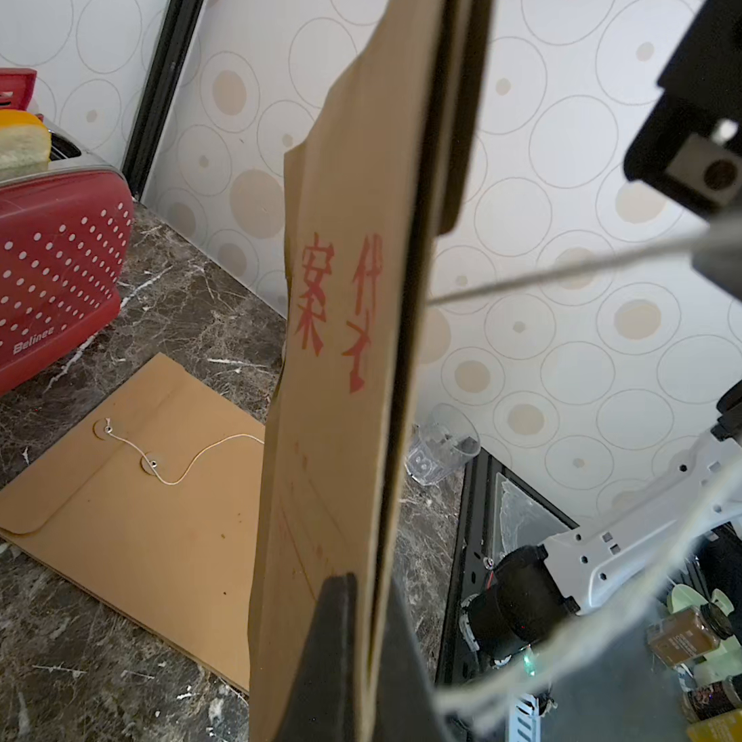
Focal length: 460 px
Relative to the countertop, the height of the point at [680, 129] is 43.4 centimeters.
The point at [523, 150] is 38.5 centimeters above the countertop.
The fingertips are 33.5 centimeters off the countertop.
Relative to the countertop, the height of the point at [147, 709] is 0.0 centimeters.
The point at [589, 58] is 50.2 centimeters above the countertop.
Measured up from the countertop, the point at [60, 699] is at 0.0 centimeters.
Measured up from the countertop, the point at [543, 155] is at 39.5 centimeters.
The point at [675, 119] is 43.5 centimeters above the countertop.
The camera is 41.9 centimeters above the countertop.
